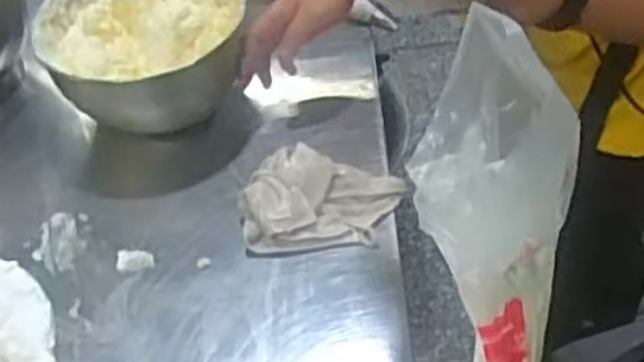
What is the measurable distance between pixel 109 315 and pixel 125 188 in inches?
6.89

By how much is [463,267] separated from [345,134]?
64.4 centimetres

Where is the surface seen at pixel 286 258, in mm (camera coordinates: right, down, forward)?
(-32, 74, 843)

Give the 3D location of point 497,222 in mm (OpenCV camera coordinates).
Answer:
(68, 16, 329)

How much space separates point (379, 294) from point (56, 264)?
313 mm

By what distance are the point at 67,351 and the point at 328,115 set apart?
0.372m

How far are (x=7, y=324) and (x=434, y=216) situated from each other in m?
0.455

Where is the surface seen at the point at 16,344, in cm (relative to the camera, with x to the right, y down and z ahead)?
(-22.1, 12.0, 66.8)

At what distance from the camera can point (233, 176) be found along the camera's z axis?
3.020 feet

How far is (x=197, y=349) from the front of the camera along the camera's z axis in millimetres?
798

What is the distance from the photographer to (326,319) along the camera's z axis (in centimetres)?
80.3

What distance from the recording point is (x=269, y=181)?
860 millimetres

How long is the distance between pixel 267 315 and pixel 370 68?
0.358 meters

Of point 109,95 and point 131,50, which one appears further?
point 131,50

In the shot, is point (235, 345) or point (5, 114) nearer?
point (235, 345)

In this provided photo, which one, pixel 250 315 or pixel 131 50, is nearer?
pixel 250 315

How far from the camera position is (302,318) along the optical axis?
0.806 meters

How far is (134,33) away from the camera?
0.986 metres

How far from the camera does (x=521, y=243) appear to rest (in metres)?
0.338

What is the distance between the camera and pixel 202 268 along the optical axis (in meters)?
0.848

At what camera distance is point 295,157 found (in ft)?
2.876
